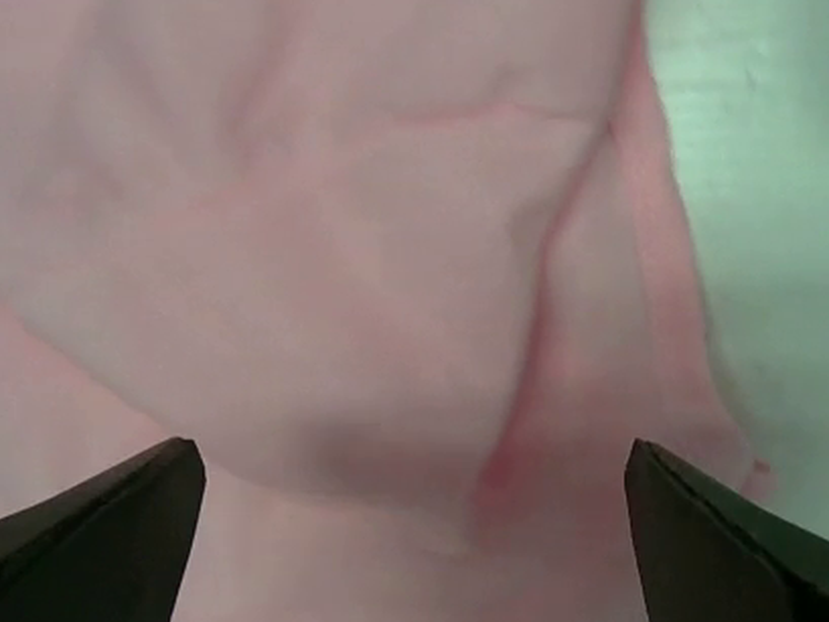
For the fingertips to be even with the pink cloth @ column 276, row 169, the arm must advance 10.2 centimeters.
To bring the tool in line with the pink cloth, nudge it left.
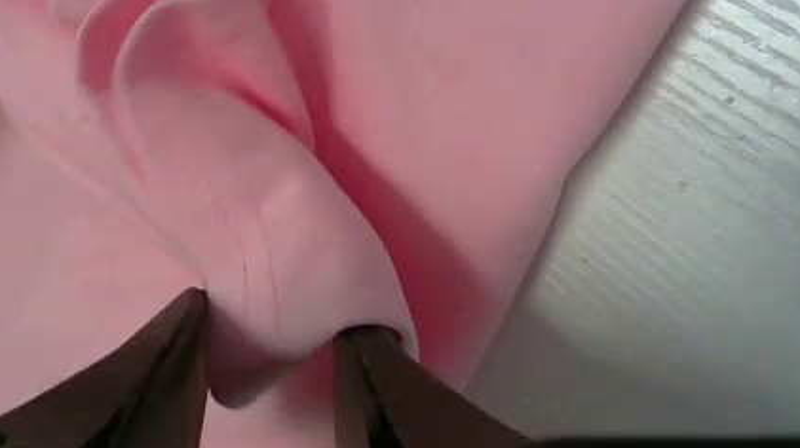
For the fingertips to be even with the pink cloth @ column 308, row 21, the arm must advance 5.5 centimeters.
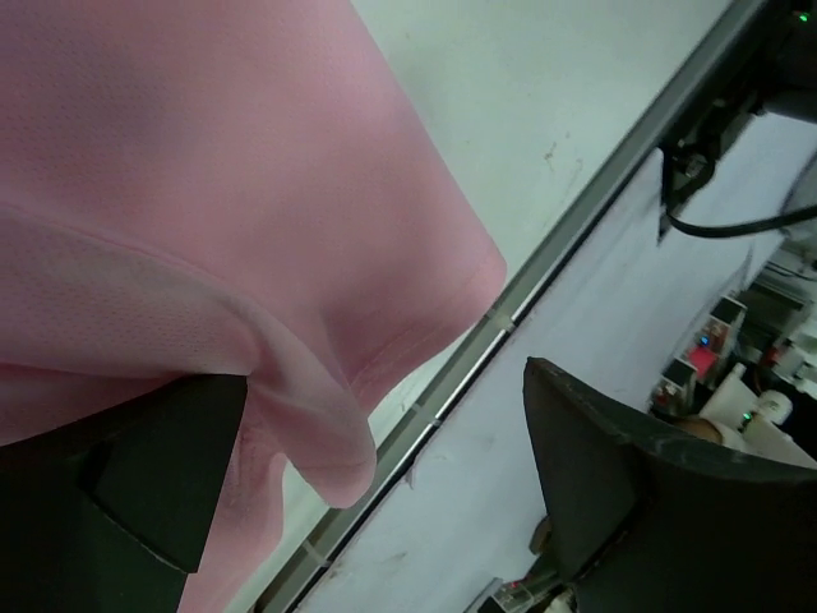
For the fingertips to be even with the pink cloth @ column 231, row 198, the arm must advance 1.6 centimeters.
